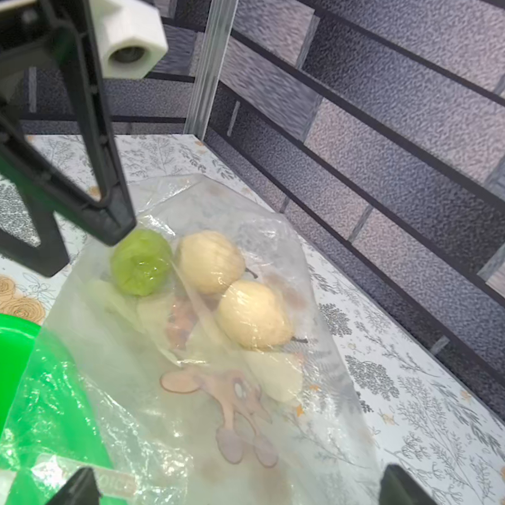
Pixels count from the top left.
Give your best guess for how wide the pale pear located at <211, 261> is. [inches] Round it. 3 in
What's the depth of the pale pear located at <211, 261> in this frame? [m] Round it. 0.44 m
